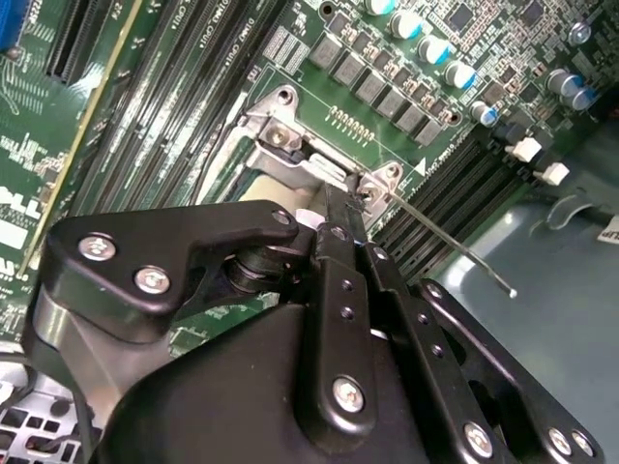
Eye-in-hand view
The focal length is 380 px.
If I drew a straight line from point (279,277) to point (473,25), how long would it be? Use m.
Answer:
0.114 meters
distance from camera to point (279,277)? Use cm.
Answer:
11.2 centimeters
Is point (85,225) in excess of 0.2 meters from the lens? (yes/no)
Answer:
no
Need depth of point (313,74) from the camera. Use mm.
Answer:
140 millimeters
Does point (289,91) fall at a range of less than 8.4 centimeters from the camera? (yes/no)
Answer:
no
